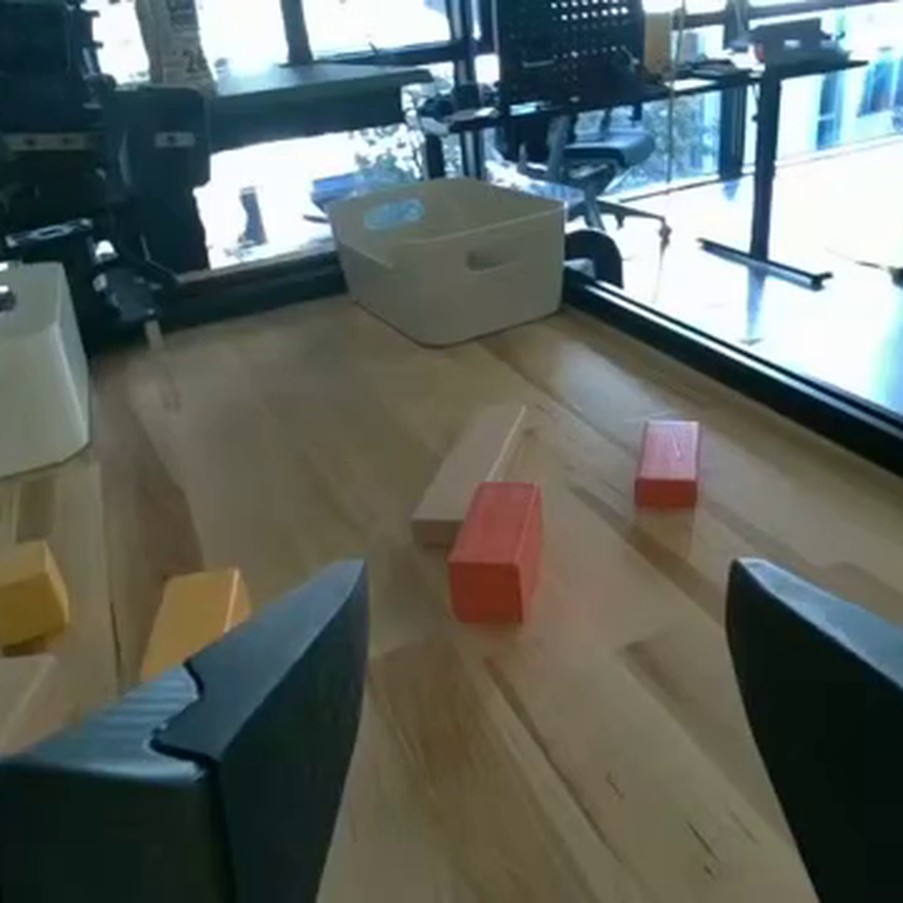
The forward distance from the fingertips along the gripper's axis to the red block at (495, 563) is 19 centimetres.
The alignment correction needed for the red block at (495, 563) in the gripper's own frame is 1 centimetre to the left and 10 centimetres down.
